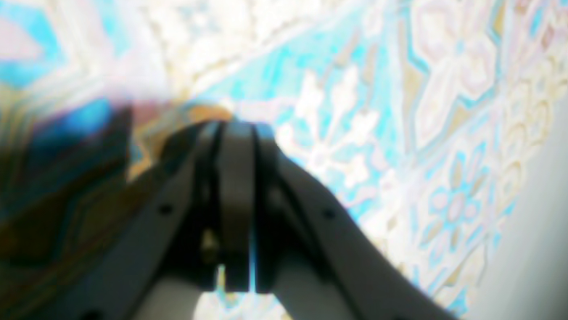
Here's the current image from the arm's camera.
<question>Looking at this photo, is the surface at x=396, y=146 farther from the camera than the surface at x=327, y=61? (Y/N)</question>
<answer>Y</answer>
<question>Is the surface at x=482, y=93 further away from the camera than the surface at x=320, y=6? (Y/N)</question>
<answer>Y</answer>
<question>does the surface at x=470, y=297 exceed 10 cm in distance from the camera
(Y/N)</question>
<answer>Y</answer>
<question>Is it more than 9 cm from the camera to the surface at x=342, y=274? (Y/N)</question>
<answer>N</answer>
